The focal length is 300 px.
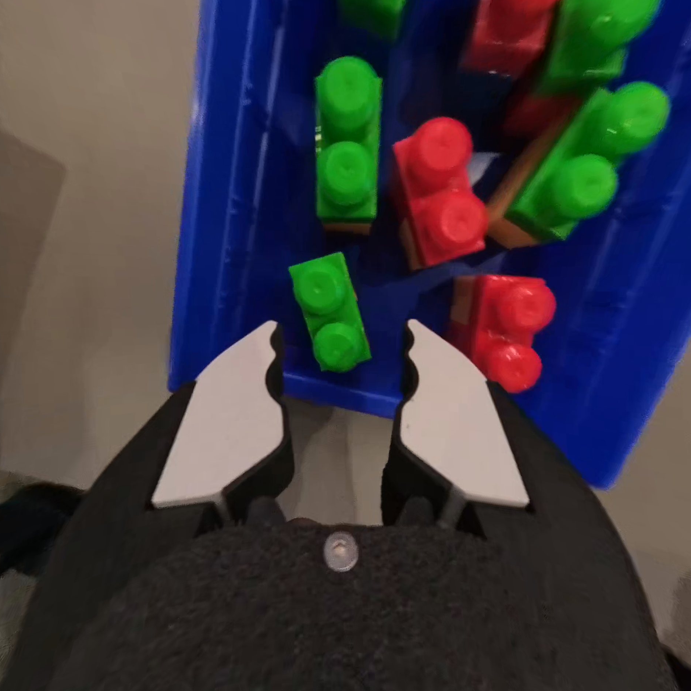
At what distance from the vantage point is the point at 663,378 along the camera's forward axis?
5.08 inches

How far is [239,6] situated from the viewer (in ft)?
0.377

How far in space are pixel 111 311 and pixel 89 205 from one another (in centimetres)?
7.7

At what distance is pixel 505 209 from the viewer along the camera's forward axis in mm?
169

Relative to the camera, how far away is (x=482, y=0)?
0.438 feet

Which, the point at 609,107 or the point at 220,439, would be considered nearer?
the point at 220,439

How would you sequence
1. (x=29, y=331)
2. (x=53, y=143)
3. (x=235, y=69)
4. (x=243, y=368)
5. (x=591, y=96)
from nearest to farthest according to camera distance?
(x=243, y=368), (x=235, y=69), (x=591, y=96), (x=53, y=143), (x=29, y=331)

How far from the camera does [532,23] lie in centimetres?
13.0

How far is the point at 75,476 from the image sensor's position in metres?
0.267

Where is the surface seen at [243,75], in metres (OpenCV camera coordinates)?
(-0.044, -0.115, 0.127)

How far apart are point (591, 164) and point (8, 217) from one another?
36.6 centimetres

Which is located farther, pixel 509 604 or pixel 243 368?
pixel 243 368

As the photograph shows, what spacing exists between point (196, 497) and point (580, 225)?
0.764 ft

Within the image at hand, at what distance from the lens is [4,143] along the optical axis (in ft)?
0.673

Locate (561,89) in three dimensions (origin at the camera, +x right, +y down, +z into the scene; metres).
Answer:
(0.109, -0.129, 0.150)

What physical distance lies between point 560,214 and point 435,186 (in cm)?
6.1

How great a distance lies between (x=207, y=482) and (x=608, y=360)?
7.34 inches

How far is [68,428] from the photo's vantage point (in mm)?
256

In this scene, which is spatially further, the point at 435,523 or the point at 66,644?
the point at 435,523

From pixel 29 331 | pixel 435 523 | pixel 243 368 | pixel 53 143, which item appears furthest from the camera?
pixel 29 331

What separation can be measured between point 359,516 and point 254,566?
25.6 cm

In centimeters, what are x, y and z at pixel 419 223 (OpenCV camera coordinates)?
(3.8, -6.4, 15.5)

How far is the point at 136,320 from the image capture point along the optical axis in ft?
0.763
